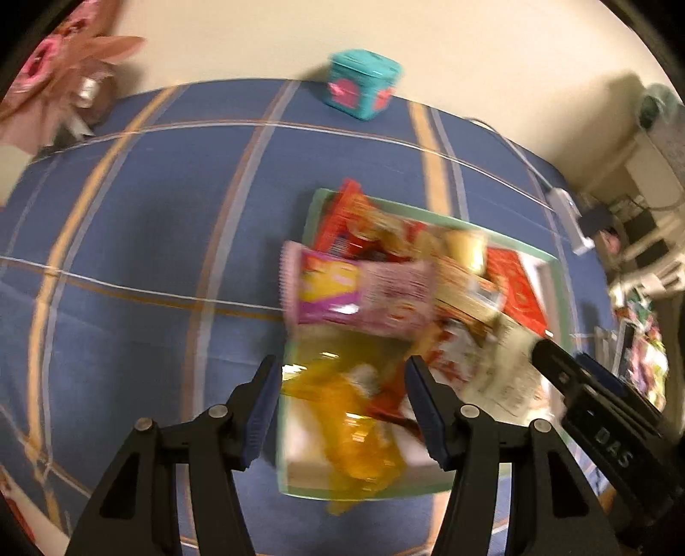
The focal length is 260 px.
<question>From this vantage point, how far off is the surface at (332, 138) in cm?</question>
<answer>27.7 centimetres</answer>
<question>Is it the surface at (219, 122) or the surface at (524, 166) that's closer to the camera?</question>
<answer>the surface at (219, 122)</answer>
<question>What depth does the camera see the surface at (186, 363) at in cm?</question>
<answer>17.5 centimetres</answer>
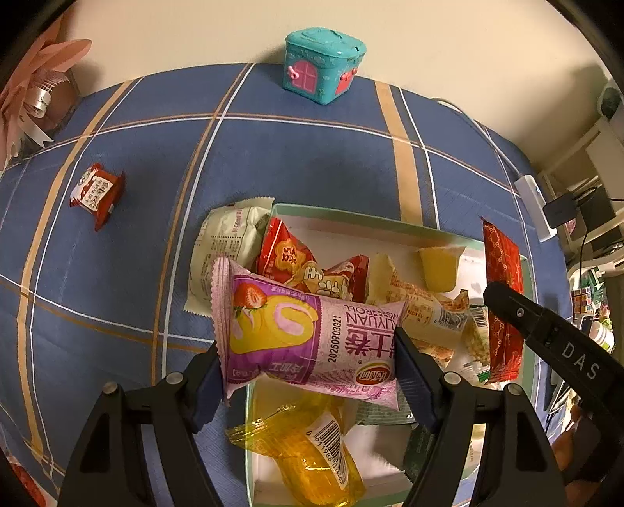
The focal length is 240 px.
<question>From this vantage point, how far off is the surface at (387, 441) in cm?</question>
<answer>15.5 centimetres</answer>
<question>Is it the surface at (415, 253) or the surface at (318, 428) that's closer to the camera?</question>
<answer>the surface at (318, 428)</answer>
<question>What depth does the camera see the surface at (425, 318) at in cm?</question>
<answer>14.3 centimetres</answer>
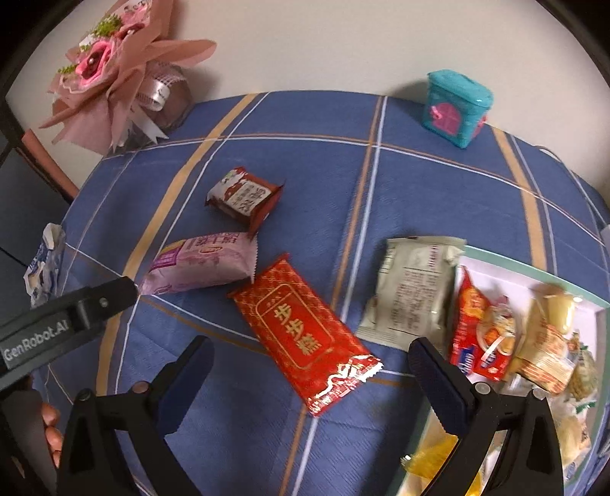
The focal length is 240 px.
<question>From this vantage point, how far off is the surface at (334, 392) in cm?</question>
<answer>14.6 centimetres</answer>
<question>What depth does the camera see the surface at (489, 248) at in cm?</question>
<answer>17.5 centimetres</answer>
